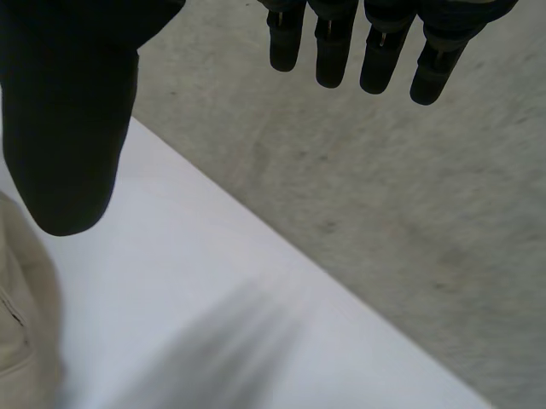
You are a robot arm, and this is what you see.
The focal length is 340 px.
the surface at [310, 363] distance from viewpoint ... 39.8 cm
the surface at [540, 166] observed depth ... 45.9 cm
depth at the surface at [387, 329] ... 56.2 cm
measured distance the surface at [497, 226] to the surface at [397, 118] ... 21.9 cm
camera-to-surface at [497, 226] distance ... 49.2 cm
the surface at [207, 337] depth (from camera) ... 35.0 cm
